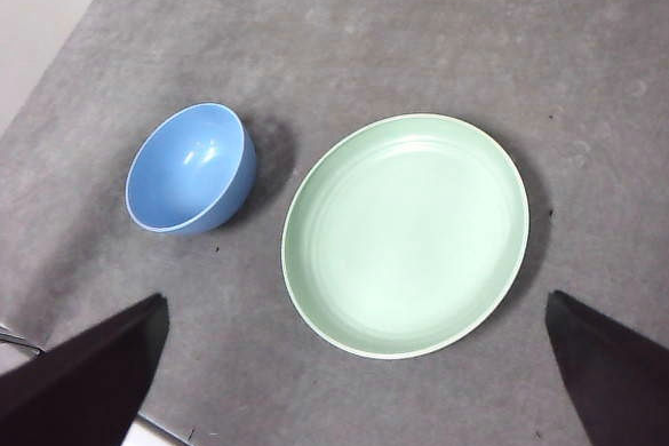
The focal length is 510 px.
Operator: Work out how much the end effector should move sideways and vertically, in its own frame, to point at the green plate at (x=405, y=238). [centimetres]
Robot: 3.8 cm to the right and 11.5 cm down.
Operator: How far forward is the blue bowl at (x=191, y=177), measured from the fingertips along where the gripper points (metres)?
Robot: ~0.395 m.
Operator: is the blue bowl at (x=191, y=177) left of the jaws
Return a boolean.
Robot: True
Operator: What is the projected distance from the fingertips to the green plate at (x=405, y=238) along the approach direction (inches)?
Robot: ~10.2 in.
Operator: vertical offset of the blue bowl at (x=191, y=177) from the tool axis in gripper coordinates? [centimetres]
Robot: 11.4 cm down.
